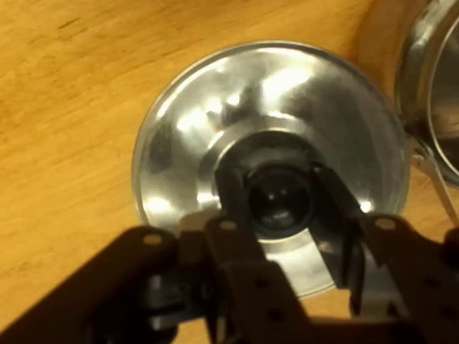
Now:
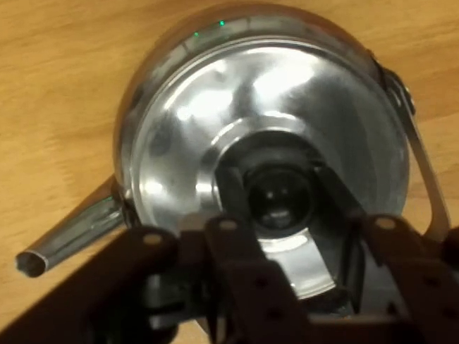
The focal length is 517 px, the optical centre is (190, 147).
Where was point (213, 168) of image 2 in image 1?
moved
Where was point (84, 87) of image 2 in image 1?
[301, 35]
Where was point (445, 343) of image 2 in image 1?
on the gripper
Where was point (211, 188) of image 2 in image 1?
moved
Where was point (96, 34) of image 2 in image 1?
out of view
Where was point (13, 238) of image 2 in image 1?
hidden
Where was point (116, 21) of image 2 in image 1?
out of view
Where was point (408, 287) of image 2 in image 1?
on the gripper
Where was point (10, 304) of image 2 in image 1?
hidden
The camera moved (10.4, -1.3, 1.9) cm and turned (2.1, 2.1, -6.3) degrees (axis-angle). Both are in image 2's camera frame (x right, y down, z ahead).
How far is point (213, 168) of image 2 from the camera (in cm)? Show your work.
Match in image 1: it moved, so can't triangulate
Depth ≈ 17.1 cm
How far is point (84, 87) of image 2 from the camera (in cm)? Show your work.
Match in image 1: (301, 35)
Lens distortion: small
With the camera's turn undone = (301, 35) rotated by (-2.1, -2.1, 6.3) degrees = (291, 67)
Disparity in x = 291 - 84 = 207 px
Pixels from centre = 291 - 190 = 101 px
Depth = (focal length · move right - pixels from centre · move ahead) / disparity = (517 · 10.4 - 101 · 1.9) / 207 = (5376.8 - 191.9) / 207 = 5184.9 / 207 = 25.0 cm
